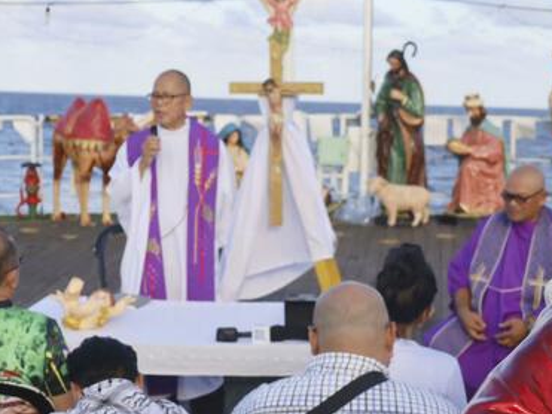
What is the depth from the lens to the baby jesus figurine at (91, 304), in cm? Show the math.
Edge pixels: (57, 299), (134, 299)
Physical size across the view ≈ 34.7 cm
Apparent size = 134 − 57 = 77 px
Focal length ≈ 1160 px
Distance from the camera = focal length × physical size ÷ apparent size = 1160 × 34.7 ÷ 77 = 522.8 cm
